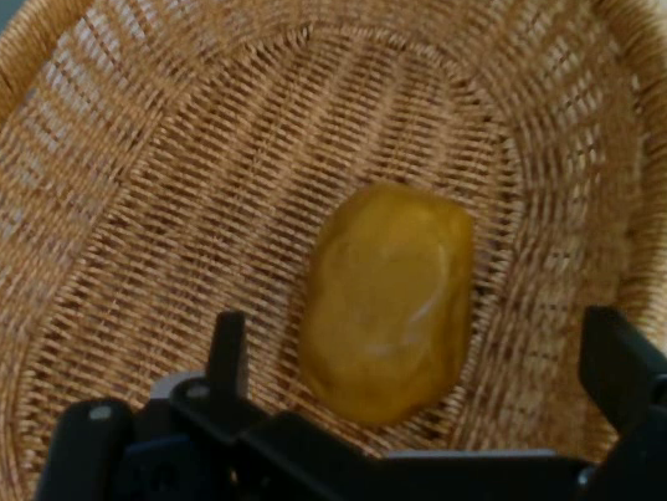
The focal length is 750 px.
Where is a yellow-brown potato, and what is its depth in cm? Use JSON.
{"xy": [386, 321], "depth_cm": 25.1}
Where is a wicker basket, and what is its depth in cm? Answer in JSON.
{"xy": [221, 66], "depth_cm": 36.8}
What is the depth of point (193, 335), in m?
0.312
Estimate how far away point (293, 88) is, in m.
0.360
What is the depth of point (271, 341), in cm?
30.8
